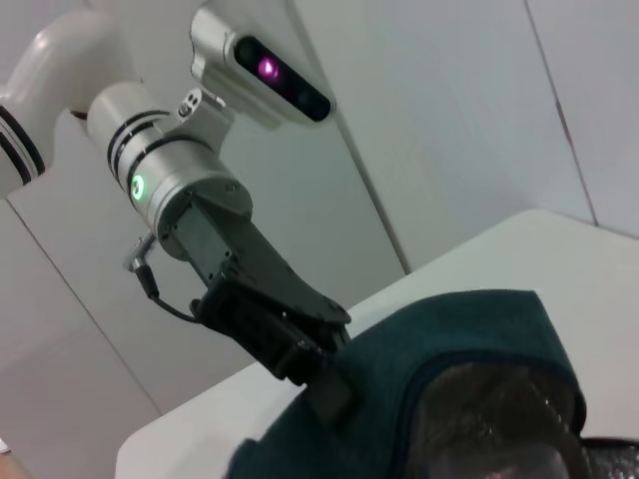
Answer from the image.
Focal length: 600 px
Q: From the bag near (449, 329), how far is the point at (518, 319)?
(a) 64 millimeters
(b) 35 millimeters
A: (b)
Q: Q: distance between the point at (570, 304) and the point at (85, 250)?
(a) 3822 millimeters
(b) 1115 millimeters
(c) 2064 millimeters
A: (b)
Q: Which of the point at (203, 34) or the point at (403, 322) is the shorter distance from the camera?
(a) the point at (403, 322)
(b) the point at (203, 34)
A: (a)
Q: How far into the scene is the bag near (449, 329), counting from the camera?
(a) 33 millimeters
(b) 128 millimeters
(c) 64 millimeters
(d) 253 millimeters
A: (d)
Q: If you measured from the camera, would the point at (85, 250) or the point at (518, 319) be closer?
(a) the point at (518, 319)
(b) the point at (85, 250)
A: (a)
Q: quick q: the point at (353, 145) farther from cam than the point at (570, 304)?
(a) Yes
(b) No
A: (a)
